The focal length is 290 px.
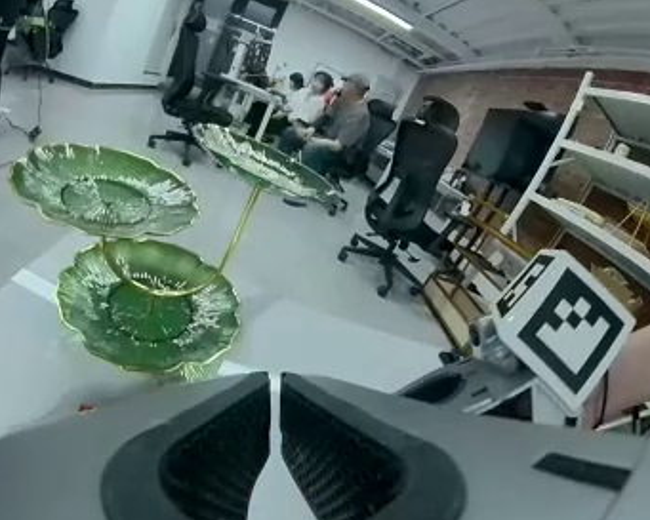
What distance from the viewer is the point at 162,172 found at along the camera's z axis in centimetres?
32.3

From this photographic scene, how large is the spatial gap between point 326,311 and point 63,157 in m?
1.254

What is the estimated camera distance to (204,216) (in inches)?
60.04

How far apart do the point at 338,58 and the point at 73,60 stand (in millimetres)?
4087

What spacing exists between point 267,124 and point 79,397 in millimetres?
2899

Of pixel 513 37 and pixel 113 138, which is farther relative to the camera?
pixel 513 37

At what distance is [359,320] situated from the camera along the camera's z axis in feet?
4.766

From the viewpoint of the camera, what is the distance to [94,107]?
2.093m

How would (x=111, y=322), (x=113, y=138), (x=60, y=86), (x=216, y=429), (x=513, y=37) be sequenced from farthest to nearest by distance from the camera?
(x=513, y=37), (x=60, y=86), (x=113, y=138), (x=111, y=322), (x=216, y=429)

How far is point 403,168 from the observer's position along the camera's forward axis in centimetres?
168.6

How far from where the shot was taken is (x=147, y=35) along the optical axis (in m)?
3.194

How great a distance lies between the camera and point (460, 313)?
174.2 cm

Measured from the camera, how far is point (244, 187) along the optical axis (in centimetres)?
216.1

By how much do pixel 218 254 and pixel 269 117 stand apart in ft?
5.705

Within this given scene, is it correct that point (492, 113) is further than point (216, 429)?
Yes

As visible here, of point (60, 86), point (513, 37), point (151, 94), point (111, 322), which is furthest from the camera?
point (151, 94)

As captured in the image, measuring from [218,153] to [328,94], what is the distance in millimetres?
2861

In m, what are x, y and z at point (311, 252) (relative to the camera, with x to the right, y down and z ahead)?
(-0.082, -0.047, 1.817)

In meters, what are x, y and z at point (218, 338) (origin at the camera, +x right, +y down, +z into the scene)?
(-0.134, 0.103, 0.349)

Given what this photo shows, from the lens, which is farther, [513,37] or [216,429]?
[513,37]

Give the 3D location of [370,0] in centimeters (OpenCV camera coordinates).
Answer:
(75.4, -342.6, 302.3)

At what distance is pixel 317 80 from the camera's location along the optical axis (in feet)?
8.243

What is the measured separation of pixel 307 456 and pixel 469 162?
10.809ft
